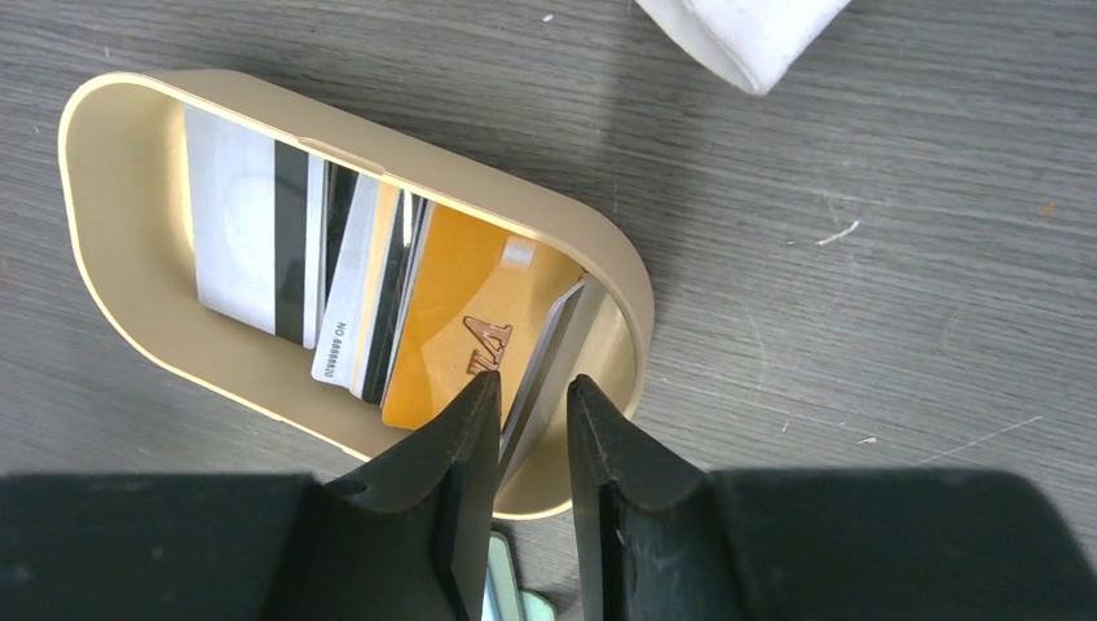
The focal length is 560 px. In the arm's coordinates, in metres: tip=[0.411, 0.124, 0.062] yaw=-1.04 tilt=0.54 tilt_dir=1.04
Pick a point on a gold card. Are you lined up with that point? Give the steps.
Gold card: pixel (493, 278)
Spot straight below the gripper: (549, 352)
Offset right in the image ≈ -0.018 m
Offset up in the image ≈ 0.021 m
Image right, in the arm's axes = (cos(yaw), sin(yaw)) = (cos(-1.04), sin(-1.04)) = (0.506, -0.862)
Image up, in the arm's axes = (-sin(yaw), cos(yaw)) = (0.862, 0.506)
Move = offset right × image right + offset up × image up = -0.018 × (0.506, -0.862) + 0.021 × (0.862, 0.506) = (0.009, 0.026) m
Target = tip + move = (0.411, 0.124) + (0.009, 0.026) = (0.420, 0.150) m
Length of the move = √(0.009² + 0.026²) = 0.028 m
Lined up (within 0.02 m)? 0.028 ≥ 0.02, so no
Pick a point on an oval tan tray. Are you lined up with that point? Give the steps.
Oval tan tray: pixel (119, 141)
Spot straight below the gripper: (549, 352)
Offset right in the image ≈ -0.144 m
Offset up in the image ≈ 0.058 m
Image right, in the arm's axes = (cos(yaw), sin(yaw)) = (cos(-1.04), sin(-1.04)) = (0.506, -0.862)
Image up, in the arm's axes = (-sin(yaw), cos(yaw)) = (0.862, 0.506)
Move = offset right × image right + offset up × image up = -0.144 × (0.506, -0.862) + 0.058 × (0.862, 0.506) = (-0.023, 0.153) m
Target = tip + move = (0.411, 0.124) + (-0.023, 0.153) = (0.388, 0.277) m
Length of the move = √((-0.023)² + 0.153²) = 0.155 m
Lined up (within 0.02 m)? 0.155 ≥ 0.02, so no
